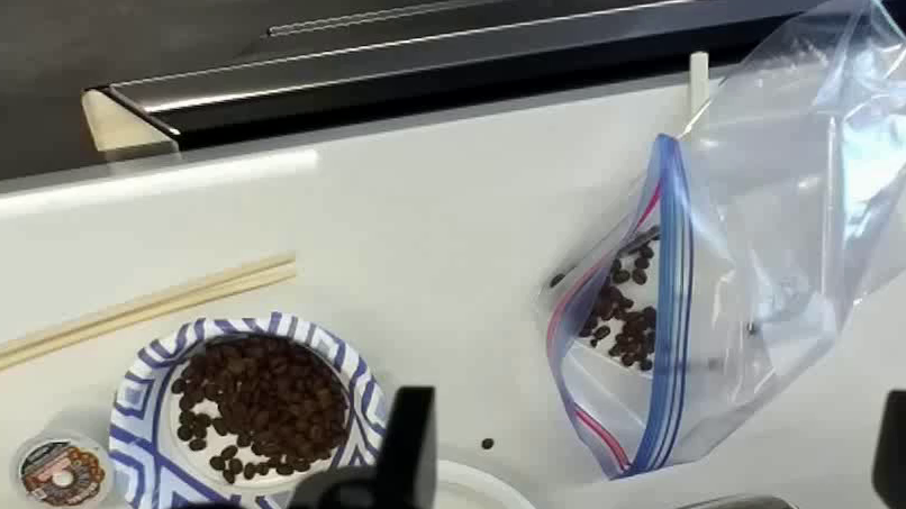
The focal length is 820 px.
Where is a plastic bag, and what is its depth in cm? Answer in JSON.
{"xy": [760, 219], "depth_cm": 45.9}
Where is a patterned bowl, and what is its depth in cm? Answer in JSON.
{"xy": [165, 483], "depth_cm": 47.3}
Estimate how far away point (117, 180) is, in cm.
43.6
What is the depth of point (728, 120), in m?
0.451
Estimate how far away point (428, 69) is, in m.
0.479
